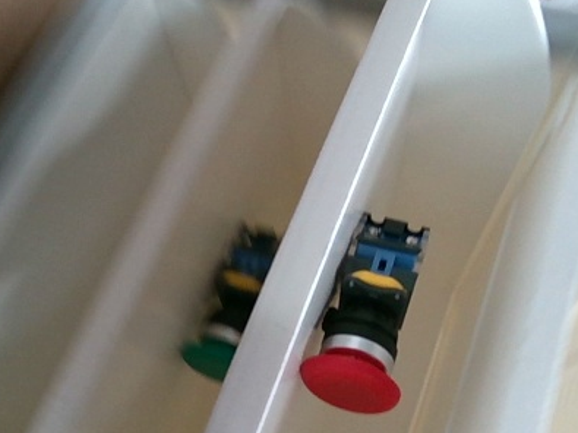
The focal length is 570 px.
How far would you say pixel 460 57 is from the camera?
221 mm

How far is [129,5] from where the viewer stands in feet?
0.85

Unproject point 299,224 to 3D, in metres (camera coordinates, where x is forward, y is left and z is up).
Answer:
(0.147, -0.002, -0.002)

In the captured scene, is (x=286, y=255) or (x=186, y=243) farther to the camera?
(x=186, y=243)

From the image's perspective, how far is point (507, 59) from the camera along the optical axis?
0.22 meters

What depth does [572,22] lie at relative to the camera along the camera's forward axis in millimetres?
229

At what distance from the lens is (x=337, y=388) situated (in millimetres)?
171

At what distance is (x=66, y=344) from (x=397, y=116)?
0.19m

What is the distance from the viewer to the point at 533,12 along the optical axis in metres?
0.21

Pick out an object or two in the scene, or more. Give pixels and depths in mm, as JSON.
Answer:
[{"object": "red button", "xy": [353, 381], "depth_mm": 167}, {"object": "green-capped button", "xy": [220, 334], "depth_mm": 307}, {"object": "drawer", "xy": [360, 173], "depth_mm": 153}]

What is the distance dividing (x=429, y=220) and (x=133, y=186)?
0.517 ft

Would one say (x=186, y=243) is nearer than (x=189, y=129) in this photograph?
No

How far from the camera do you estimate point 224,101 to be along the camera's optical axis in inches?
8.67

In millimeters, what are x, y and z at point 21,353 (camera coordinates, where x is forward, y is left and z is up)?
(246, 122, -62)

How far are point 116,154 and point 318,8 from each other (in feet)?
0.38

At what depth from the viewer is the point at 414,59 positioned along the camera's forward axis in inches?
7.81

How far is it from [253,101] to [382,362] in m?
0.13

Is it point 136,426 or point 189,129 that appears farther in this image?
point 136,426
